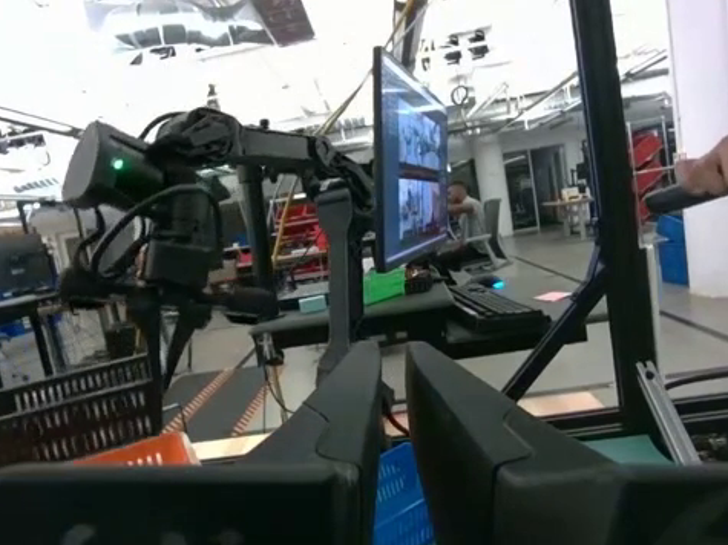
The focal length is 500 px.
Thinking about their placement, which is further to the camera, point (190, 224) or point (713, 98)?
point (713, 98)

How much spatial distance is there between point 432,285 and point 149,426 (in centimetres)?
87.2

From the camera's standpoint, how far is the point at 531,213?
209.09 inches

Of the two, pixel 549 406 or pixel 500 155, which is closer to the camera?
pixel 549 406

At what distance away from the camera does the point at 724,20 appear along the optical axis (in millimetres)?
3444

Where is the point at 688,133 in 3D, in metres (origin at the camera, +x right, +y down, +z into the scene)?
(2.376, -1.016, 3.690)

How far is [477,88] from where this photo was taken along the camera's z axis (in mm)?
5101

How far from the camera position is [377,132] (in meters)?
0.92

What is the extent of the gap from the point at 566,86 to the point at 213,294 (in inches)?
216.10

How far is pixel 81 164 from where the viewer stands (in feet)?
1.34

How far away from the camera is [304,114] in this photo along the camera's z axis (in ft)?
16.00

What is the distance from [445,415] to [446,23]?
5.50 meters

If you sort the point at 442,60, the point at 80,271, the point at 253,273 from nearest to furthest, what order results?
the point at 80,271 → the point at 253,273 → the point at 442,60

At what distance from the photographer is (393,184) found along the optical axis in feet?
3.26

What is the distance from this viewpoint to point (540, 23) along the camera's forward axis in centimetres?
491.4

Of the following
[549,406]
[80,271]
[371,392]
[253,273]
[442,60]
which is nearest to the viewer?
[371,392]

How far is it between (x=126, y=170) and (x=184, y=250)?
86 mm

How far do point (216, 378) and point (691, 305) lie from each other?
12.819 ft

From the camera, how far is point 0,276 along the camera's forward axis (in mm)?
3648

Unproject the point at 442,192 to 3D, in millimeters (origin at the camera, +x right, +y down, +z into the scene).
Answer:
(224, -233, 1446)

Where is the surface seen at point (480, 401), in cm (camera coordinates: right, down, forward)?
(1.8, 2.0, 7.6)

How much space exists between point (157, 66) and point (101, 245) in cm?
466.7

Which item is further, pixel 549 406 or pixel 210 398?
pixel 210 398
